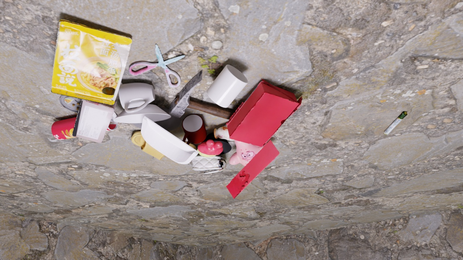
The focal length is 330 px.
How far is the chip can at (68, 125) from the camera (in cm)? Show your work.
Edge pixels: (52, 134), (115, 122)
True size across the view ≈ 21.6 cm
Size in pixels = √((115 - 52)² + (134 - 122)²) = 64 px
Distance from the camera = focal length · true size / size in pixels = 330 · 21.6 / 64 = 111.4 cm
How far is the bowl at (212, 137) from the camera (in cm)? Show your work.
Edge pixels: (207, 134), (229, 151)
True size across the view ≈ 10.4 cm
Size in pixels = √((229 - 207)² + (151 - 134)²) = 28 px
Distance from the camera = focal length · true size / size in pixels = 330 · 10.4 / 28 = 122.6 cm
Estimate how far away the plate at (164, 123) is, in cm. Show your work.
Edge pixels: (138, 127), (180, 117)
True size across the view ≈ 14.9 cm
Size in pixels = √((180 - 138)² + (127 - 117)²) = 43 px
Distance from the camera = focal length · true size / size in pixels = 330 · 14.9 / 43 = 114.3 cm
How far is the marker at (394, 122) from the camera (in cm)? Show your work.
Edge pixels: (406, 111), (384, 134)
True size across the view ≈ 11.3 cm
Size in pixels = √((406 - 384)² + (134 - 111)²) = 32 px
Distance from the camera = focal length · true size / size in pixels = 330 · 11.3 / 32 = 116.5 cm
